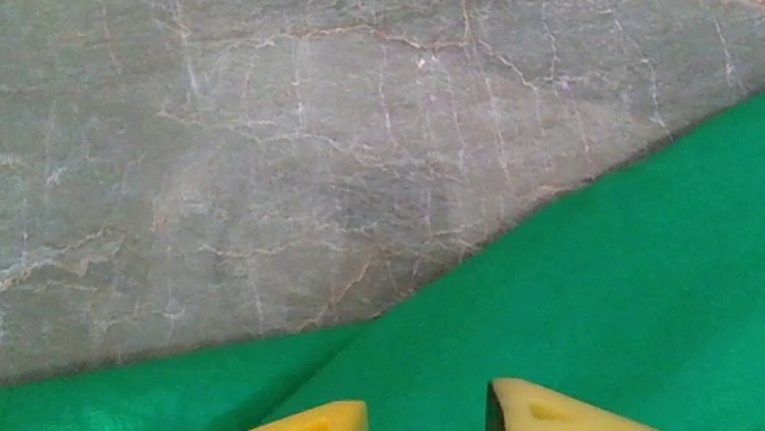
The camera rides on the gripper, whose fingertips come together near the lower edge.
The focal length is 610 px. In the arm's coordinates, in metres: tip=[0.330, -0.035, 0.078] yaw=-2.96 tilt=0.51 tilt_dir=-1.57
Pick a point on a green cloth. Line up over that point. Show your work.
Green cloth: pixel (725, 293)
Going straight down, the gripper lands at: (406, 340)
Offset right in the image ≈ 0.080 m
Offset up in the image ≈ 0.009 m
Image right, in the arm's axes = (cos(yaw), sin(yaw)) = (cos(-2.96), sin(-2.96)) = (-0.984, -0.181)
Image up, in the arm's axes = (-sin(yaw), cos(yaw)) = (0.181, -0.984)
Move = offset right × image right + offset up × image up = 0.080 × (-0.984, -0.181) + 0.009 × (0.181, -0.984) = (-0.077, -0.023) m
Target = tip + move = (0.330, -0.035) + (-0.077, -0.023) = (0.253, -0.058) m
Length of the move = √((-0.077)² + (-0.023)²) = 0.080 m
Lined up before moving (within 0.02 m)? 0.080 ≥ 0.02, so no
